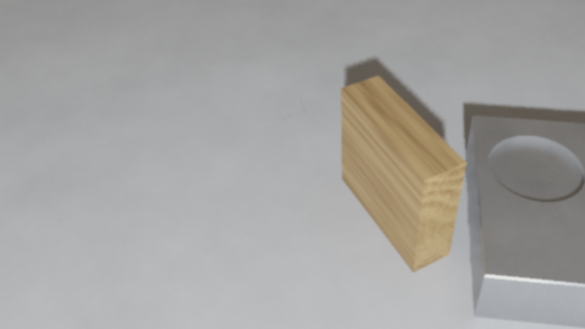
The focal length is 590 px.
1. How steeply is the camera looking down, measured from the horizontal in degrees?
45°
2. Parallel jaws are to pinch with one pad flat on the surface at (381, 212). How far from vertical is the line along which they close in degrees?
90°
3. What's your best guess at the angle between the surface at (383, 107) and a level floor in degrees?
0°
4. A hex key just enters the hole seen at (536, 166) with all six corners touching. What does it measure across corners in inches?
1.8 in
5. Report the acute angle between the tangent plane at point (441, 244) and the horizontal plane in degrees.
90°
